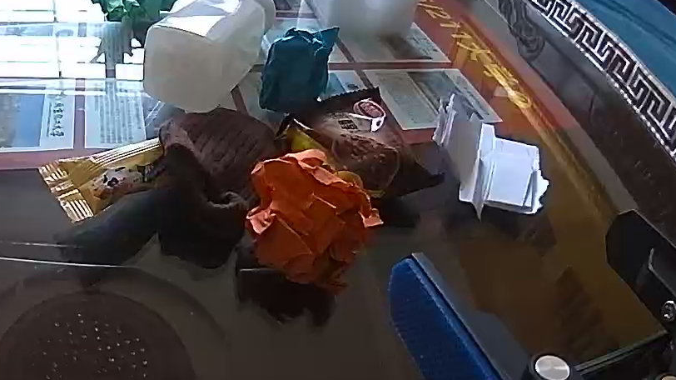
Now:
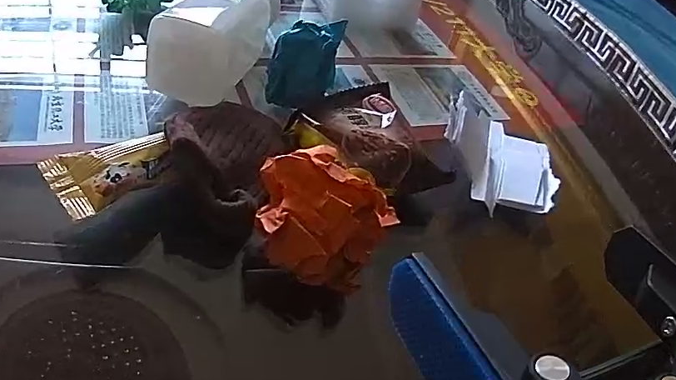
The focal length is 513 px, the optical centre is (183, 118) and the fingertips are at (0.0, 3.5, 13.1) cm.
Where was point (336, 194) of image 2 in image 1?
[322, 196]
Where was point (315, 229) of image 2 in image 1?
[302, 230]
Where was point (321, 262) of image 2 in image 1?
[308, 262]
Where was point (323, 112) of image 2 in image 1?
[315, 117]
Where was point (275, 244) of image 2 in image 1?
[264, 245]
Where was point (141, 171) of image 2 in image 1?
[137, 175]
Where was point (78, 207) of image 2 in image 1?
[77, 209]
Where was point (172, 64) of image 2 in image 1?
[169, 73]
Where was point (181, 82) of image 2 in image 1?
[178, 90]
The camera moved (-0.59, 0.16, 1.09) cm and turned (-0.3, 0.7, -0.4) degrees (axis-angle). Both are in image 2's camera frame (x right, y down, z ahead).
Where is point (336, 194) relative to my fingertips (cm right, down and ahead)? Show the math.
Same point in image 1: (322, 196)
Lens distortion: too large to triangulate
Depth ≈ 20.6 cm
Right of the camera ≈ 6.4 cm
Down from the camera ≈ 3.1 cm
From the fingertips = (right, down, depth) − fingertips = (6.4, 3.1, 20.6) − (0.0, 3.5, 13.1) = (6.4, -0.4, 7.5) cm
Is that point where the fingertips would close? no
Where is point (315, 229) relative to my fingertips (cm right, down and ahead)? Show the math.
Same point in image 1: (302, 230)
Lens distortion: too large to triangulate
Depth ≈ 20.2 cm
Right of the camera ≈ 5.4 cm
Down from the camera ≈ 4.5 cm
From the fingertips = (right, down, depth) − fingertips = (5.4, 4.5, 20.2) − (0.0, 3.5, 13.1) = (5.4, 1.0, 7.1) cm
Is that point where the fingertips would close? no
